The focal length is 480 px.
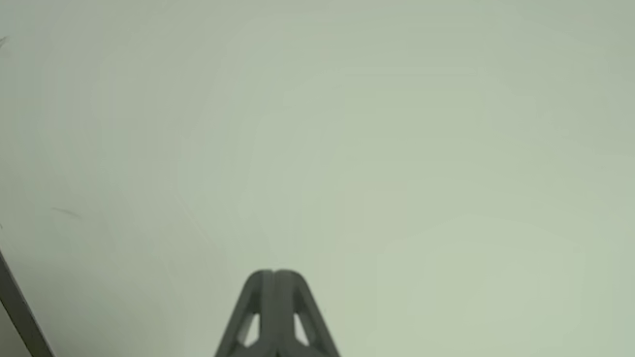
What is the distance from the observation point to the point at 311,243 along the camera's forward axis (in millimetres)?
641

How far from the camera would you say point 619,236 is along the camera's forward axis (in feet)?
2.11

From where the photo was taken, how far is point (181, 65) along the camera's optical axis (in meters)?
0.57

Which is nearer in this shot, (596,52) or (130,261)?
(596,52)

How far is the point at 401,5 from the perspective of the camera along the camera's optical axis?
537 millimetres

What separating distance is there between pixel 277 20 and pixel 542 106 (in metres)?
0.32

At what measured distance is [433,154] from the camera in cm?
59.4

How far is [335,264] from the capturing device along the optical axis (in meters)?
0.65

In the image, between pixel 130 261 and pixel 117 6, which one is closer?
pixel 117 6

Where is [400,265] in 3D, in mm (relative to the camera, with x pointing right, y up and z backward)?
(115, -119, -649)

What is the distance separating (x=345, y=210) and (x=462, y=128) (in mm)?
170

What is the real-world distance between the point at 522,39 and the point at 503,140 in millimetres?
112

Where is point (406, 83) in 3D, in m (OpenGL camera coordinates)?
(0.100, 0.105, -0.564)

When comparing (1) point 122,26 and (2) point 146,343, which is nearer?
(1) point 122,26

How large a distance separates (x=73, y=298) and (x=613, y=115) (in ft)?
2.63

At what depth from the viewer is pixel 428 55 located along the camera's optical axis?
55.6 cm

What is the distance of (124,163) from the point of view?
0.62m

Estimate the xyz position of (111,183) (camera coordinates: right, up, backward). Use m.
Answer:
(-0.284, -0.006, -0.637)

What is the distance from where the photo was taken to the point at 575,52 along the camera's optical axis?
0.55 metres

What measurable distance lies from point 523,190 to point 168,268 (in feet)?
1.62

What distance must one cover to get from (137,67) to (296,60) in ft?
0.63
